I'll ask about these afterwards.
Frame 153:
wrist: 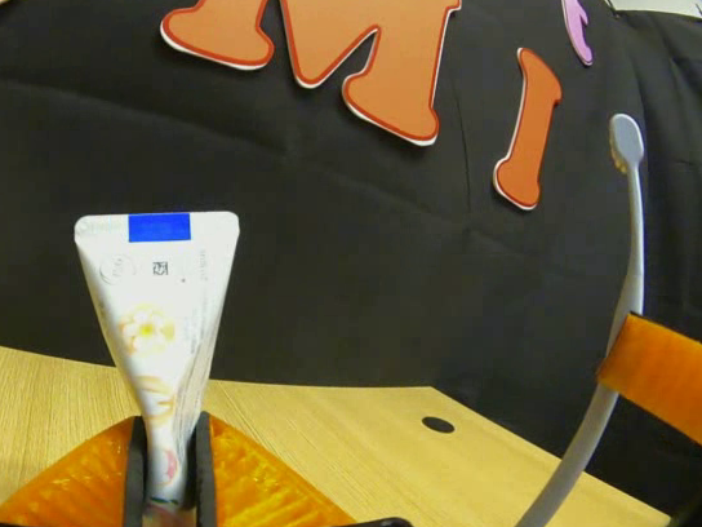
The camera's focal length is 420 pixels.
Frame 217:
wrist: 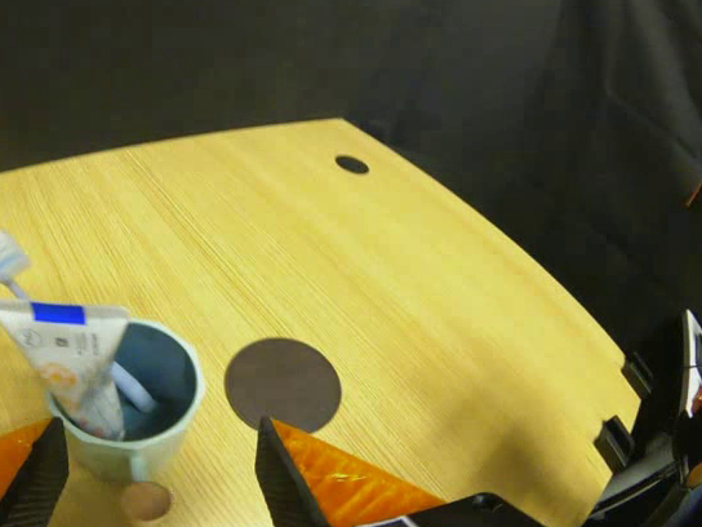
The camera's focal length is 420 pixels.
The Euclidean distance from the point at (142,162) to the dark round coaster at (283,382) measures 0.373 meters.
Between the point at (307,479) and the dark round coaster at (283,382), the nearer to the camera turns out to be the point at (307,479).
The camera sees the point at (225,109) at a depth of 0.543 meters.
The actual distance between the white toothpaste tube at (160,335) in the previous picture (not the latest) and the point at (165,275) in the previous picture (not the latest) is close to 0.019 meters.
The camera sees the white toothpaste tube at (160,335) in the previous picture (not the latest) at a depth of 0.103 meters.
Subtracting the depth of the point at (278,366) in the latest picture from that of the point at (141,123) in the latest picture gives 0.117 meters.
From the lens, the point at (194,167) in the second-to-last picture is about 0.416 meters away.
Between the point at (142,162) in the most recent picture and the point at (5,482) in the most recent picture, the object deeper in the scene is the point at (142,162) in the most recent picture.
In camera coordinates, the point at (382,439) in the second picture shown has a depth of 0.332 meters.
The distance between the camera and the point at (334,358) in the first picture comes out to 0.622 meters.
